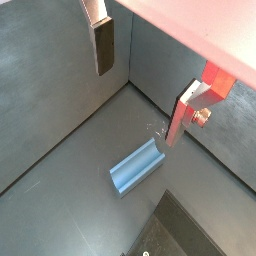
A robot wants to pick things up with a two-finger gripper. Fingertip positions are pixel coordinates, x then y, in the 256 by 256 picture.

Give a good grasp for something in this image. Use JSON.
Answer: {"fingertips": [[128, 153], [146, 185]]}

